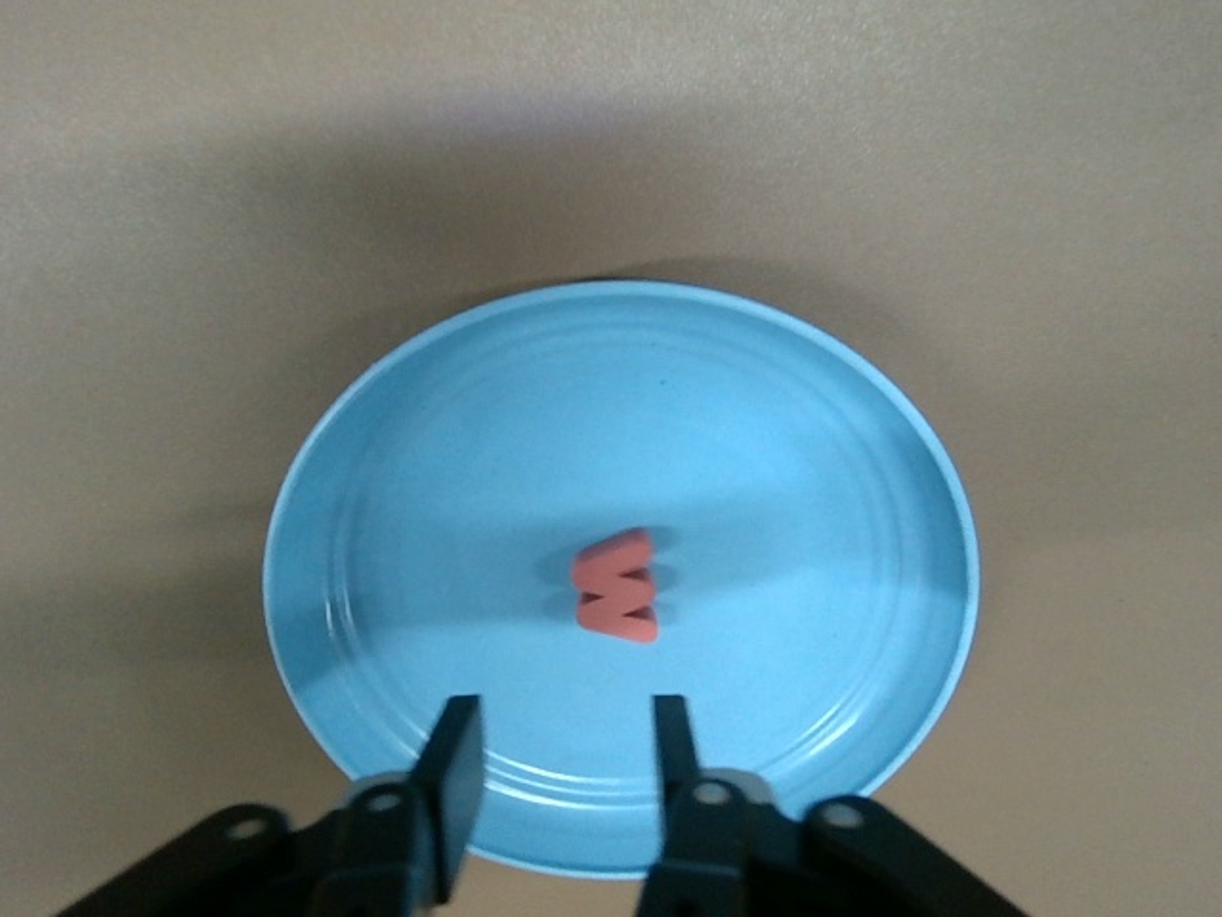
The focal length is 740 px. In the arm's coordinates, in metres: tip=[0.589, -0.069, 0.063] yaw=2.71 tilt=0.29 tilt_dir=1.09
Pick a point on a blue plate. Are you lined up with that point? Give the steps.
Blue plate: at (802, 497)
Spot straight below the gripper: (578, 589)
Offset right in the picture ≈ 0.064 m
Offset up in the picture ≈ 0.026 m
Picture right, in the arm's axes = (cos(yaw), sin(yaw)) = (cos(2.71), sin(2.71)) = (-0.908, 0.418)
Picture up, in the arm's axes = (-sin(yaw), cos(yaw)) = (-0.418, -0.908)
Move = offset right × picture right + offset up × picture up = 0.064 × (-0.908, 0.418) + 0.026 × (-0.418, -0.908) = (-0.069, 0.003) m
Goal = tip + move = (0.589, -0.069) + (-0.069, 0.003) = (0.520, -0.066) m
Distance to move = √((-0.069)² + 0.003²) = 0.069 m
Lined up (within 0.02 m)? 0.069 ≥ 0.02, so no
